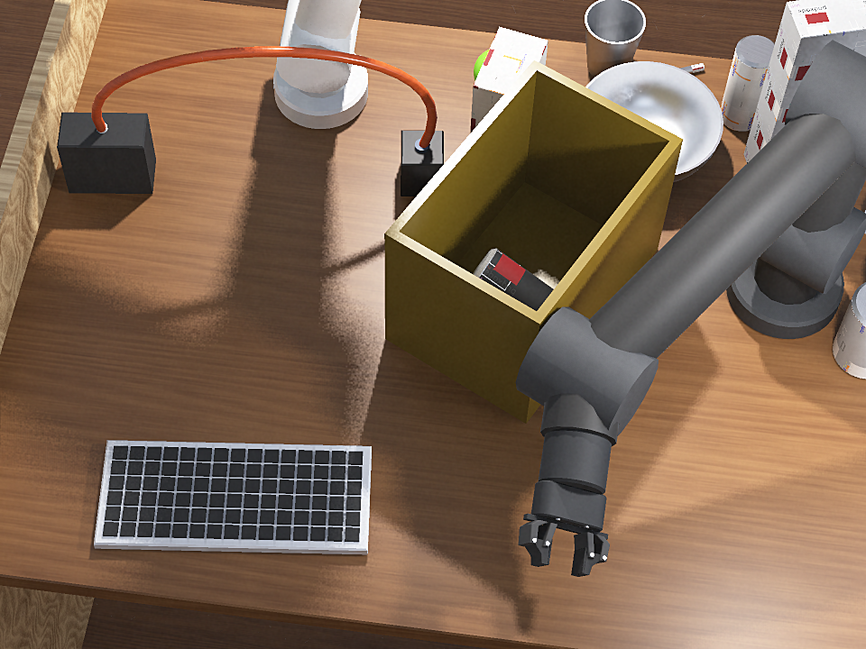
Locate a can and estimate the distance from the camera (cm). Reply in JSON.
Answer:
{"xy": [746, 81], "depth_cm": 216.3}

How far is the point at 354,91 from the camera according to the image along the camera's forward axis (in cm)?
222.7

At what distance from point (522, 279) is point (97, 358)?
50.9cm

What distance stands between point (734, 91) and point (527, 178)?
283 mm

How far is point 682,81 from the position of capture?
2229mm

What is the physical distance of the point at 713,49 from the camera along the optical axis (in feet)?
10.85

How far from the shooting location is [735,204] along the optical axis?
6.007 ft

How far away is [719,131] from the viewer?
2175 mm

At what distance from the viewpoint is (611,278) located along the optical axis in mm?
2013

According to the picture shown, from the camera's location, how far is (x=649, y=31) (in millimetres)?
3327

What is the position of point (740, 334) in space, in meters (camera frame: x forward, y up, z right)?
(2.088, -0.012, 0.368)

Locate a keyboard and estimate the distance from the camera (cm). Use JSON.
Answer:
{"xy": [234, 498], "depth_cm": 194.2}

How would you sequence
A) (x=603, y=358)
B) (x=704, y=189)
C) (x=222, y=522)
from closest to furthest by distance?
(x=603, y=358) → (x=222, y=522) → (x=704, y=189)

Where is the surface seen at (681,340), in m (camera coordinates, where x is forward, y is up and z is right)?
(2.082, -0.019, 0.297)

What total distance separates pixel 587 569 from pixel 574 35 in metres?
1.73

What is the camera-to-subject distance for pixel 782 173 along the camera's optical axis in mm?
1828

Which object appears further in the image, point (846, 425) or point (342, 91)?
point (342, 91)

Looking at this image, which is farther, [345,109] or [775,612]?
[345,109]

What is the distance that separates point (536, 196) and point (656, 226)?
7.06 inches
